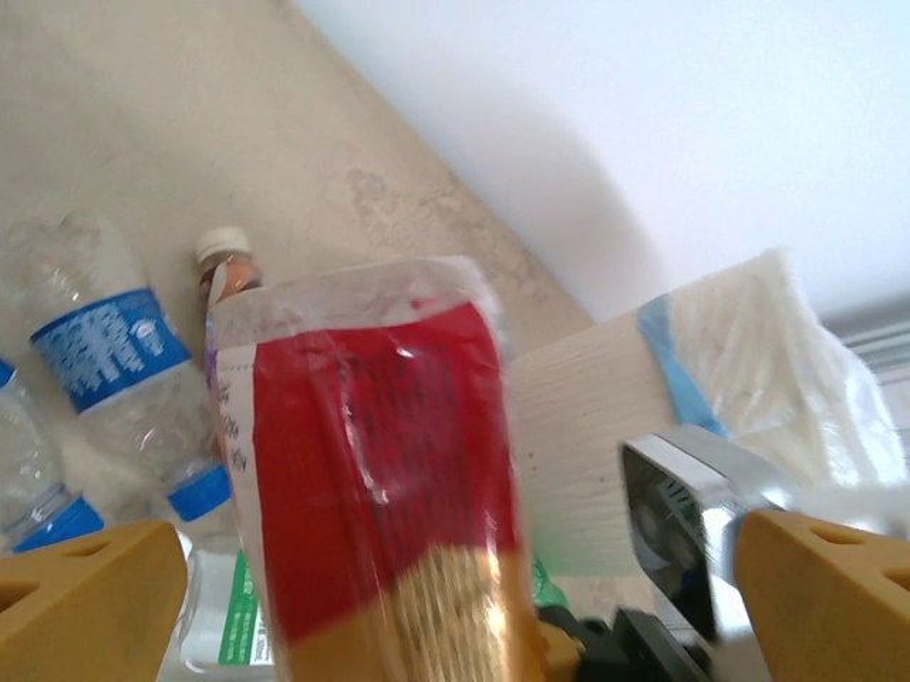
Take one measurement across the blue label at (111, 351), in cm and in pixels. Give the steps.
Physical size ≈ 4.1 cm
Edges: (89, 306), (130, 387)
Apparent size = sqrt((130 - 89)^2 + (387 - 306)^2) = 91 px
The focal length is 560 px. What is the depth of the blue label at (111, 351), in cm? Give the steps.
Depth = focal length * physical size / apparent size = 560 * 4.1 / 91 = 25.2 cm
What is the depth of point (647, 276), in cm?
84.8
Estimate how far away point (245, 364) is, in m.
0.094
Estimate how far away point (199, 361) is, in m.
0.339
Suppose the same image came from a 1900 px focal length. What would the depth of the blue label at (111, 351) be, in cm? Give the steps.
Depth = focal length * physical size / apparent size = 1900 * 4.1 / 91 = 85.6 cm
